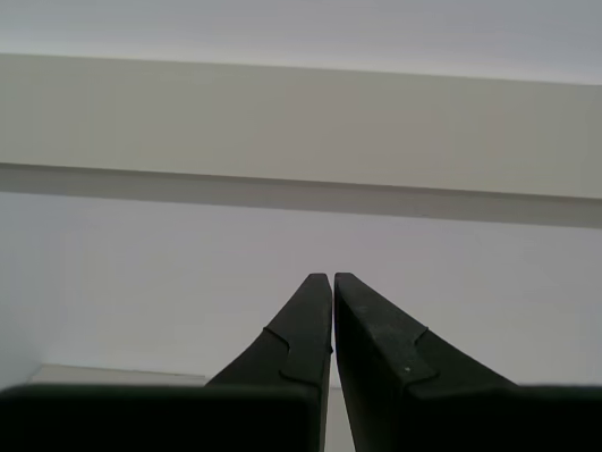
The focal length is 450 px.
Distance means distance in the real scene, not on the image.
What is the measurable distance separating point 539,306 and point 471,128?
0.26 meters

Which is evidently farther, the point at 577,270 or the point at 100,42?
the point at 577,270

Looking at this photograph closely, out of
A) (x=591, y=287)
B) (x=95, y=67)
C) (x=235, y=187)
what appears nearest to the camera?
(x=95, y=67)

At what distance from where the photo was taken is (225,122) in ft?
1.52

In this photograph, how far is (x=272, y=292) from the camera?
0.57 m

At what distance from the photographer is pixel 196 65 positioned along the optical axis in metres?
0.45

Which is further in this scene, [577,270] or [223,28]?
[577,270]

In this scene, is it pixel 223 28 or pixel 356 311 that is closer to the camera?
pixel 356 311

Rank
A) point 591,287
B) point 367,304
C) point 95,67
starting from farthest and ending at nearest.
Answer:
1. point 591,287
2. point 95,67
3. point 367,304

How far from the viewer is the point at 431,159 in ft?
1.57

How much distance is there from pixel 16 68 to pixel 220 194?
247 mm

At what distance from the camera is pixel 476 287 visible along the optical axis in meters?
0.57

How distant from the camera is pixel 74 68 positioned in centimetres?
44.5

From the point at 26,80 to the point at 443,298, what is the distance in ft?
1.77

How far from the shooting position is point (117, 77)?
17.65 inches

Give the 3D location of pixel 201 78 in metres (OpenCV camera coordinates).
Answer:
(-0.102, -0.149, 0.450)

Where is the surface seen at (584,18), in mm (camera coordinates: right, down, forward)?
(293, -214, 466)

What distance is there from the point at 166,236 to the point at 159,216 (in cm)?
2.7

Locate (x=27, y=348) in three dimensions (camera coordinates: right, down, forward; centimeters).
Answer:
(-37.2, 16.6, 59.5)

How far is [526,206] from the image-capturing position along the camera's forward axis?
54.0 cm

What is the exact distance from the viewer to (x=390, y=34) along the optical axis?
1.534 ft

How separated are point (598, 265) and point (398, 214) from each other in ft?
0.86

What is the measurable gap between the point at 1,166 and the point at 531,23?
0.61 m
